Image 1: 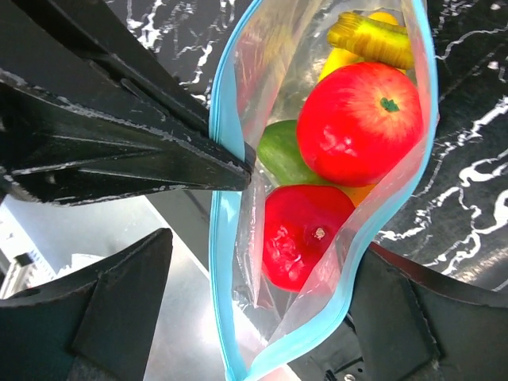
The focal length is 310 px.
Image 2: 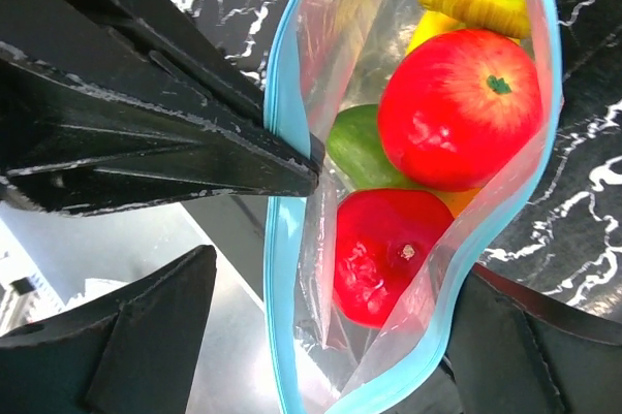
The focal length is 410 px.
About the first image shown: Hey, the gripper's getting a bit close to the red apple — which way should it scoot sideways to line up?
right
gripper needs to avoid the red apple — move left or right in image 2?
left
